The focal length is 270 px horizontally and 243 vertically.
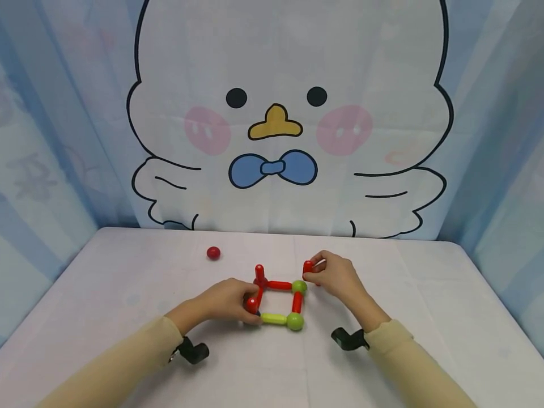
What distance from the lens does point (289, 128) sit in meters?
0.614

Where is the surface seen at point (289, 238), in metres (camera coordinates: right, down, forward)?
(0.048, 0.104, 0.757)

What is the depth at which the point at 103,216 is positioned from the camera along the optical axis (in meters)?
0.765

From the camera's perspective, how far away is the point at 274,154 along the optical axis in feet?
2.146

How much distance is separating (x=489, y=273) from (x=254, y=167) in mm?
600

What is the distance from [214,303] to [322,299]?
0.249 m

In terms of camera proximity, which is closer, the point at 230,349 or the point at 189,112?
the point at 230,349

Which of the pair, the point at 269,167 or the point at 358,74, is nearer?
the point at 358,74

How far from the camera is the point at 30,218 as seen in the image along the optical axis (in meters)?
0.542

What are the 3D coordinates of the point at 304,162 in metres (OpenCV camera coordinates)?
(0.075, -0.108, 0.657)

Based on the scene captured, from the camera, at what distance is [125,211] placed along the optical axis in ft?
2.450

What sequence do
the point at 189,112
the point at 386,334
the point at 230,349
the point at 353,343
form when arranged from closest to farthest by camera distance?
1. the point at 386,334
2. the point at 353,343
3. the point at 230,349
4. the point at 189,112

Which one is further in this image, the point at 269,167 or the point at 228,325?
the point at 269,167

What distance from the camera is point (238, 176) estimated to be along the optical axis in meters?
0.659

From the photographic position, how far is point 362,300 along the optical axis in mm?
448

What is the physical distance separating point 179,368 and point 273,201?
0.448 metres

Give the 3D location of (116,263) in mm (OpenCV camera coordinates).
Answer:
(-383, 161, 650)

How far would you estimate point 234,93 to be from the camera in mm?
531

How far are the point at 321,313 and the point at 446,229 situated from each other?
46.0 cm

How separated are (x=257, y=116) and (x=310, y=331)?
1.611 feet

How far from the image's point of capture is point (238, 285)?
52.8cm

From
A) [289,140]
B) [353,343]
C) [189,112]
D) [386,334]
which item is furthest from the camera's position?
[289,140]

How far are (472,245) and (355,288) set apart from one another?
0.465m
